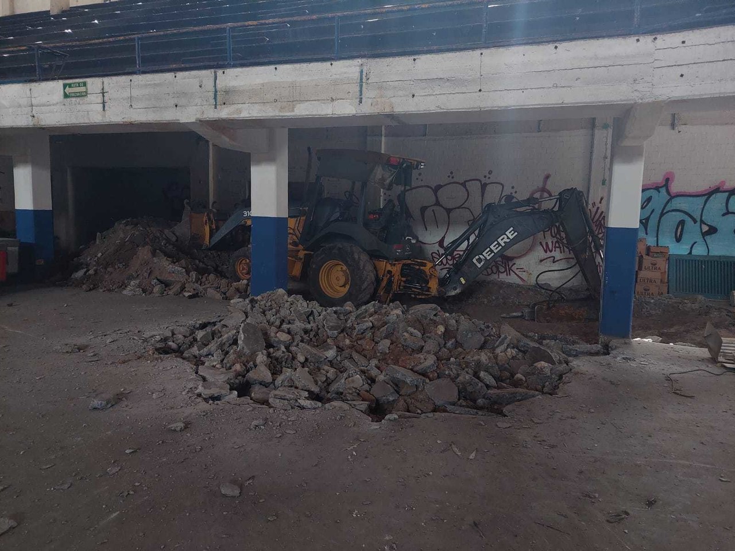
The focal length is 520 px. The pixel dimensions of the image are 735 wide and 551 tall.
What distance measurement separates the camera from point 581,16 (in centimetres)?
661

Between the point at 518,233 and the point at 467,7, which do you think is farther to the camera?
the point at 518,233

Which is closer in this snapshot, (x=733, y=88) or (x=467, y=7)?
(x=733, y=88)

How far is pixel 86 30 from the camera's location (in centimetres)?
1190

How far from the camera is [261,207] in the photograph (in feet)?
29.4

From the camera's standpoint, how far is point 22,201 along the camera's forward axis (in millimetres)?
11117

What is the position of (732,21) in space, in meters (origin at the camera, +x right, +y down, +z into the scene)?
(3.87, -2.69, 5.45)

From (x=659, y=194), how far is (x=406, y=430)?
902cm

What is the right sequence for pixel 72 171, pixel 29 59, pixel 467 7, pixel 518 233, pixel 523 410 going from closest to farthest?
1. pixel 523 410
2. pixel 467 7
3. pixel 518 233
4. pixel 29 59
5. pixel 72 171

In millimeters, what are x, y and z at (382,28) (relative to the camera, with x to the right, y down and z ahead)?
(227, -3836, 7996)

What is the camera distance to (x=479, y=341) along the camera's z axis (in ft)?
19.2

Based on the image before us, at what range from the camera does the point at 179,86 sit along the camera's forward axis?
7.67 meters

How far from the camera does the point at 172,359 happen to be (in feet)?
19.4

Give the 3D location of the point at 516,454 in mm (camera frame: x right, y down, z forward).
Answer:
(1126, 1356, 3895)

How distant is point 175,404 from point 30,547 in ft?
6.27

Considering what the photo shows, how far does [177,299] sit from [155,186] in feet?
28.7

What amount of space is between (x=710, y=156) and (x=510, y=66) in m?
6.67

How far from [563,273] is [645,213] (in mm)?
2044

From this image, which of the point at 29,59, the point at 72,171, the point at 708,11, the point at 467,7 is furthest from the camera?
the point at 72,171

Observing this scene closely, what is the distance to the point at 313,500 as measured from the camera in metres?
3.28

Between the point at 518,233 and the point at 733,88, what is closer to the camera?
the point at 733,88

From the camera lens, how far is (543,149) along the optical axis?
11164mm

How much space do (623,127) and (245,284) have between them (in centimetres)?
699
